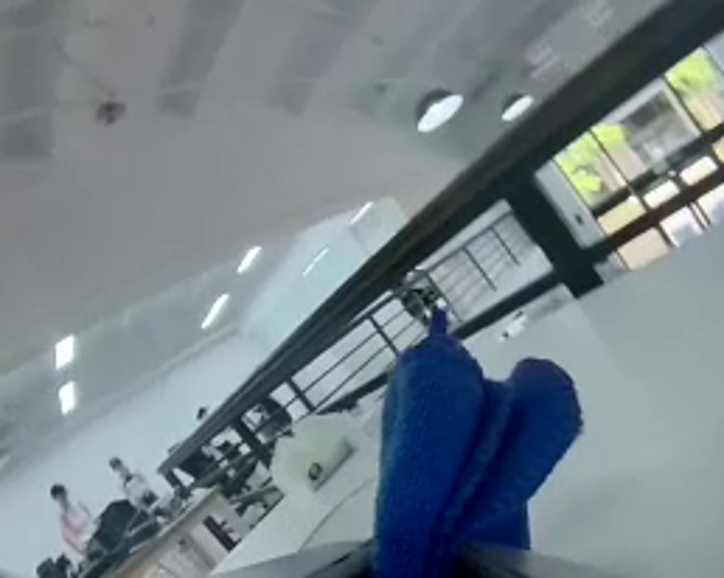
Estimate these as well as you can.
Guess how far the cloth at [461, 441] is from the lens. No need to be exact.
From the viewpoint of this photo, the cloth at [461, 441] is 0.1 metres away.
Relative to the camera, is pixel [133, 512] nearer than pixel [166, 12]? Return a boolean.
true
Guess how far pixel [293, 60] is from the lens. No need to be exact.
In this image, the depth of pixel [293, 60] is roughly 4.6 metres.
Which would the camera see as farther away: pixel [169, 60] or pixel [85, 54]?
Of pixel [169, 60] and pixel [85, 54], the one with the larger depth is pixel [169, 60].
